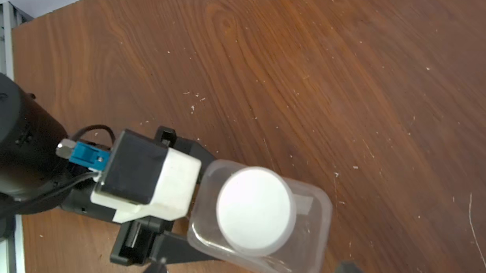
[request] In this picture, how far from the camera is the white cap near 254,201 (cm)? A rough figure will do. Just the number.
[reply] 13
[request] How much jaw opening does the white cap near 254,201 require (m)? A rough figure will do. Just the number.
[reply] 0.04
